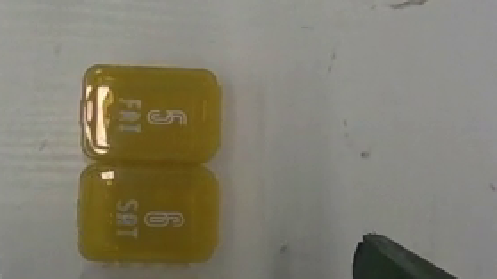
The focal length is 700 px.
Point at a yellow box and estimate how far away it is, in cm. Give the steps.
Pixel: (146, 114)
Edge pixels: (81, 112), (220, 117)
Apparent span = sqrt((220 - 81)**2 + (117 - 112)**2) = 139 px
Actual span ~ 4.1 cm
Distance = focal length * actual span / apparent span = 700 * 4.1 / 139 = 20.6 cm
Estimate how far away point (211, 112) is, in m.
0.207
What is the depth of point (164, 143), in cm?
20.3
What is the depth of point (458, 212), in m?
0.238
